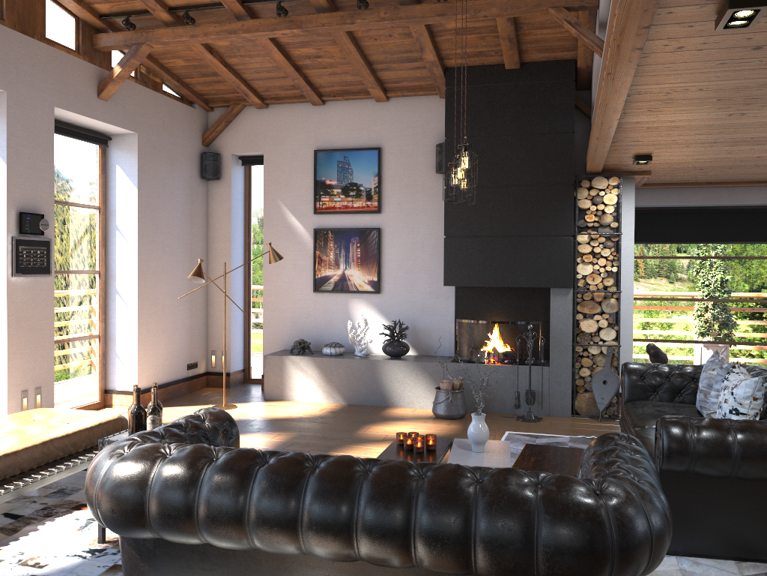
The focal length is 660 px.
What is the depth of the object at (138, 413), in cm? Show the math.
Edges: (136, 384), (136, 432)
Real size ~ 27.8 cm
Size in the image = 432 - 384 = 48 px
Distance = focal length * real size / size in the image = 660 * 27.8 / 48 = 382.2 cm
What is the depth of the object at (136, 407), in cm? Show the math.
Edges: (136, 384), (135, 433)
Real size ~ 28.8 cm
Size in the image = sqrt((136 - 135)**2 + (433 - 384)**2) = 49 px
Distance = focal length * real size / size in the image = 660 * 28.8 / 49 = 387.9 cm
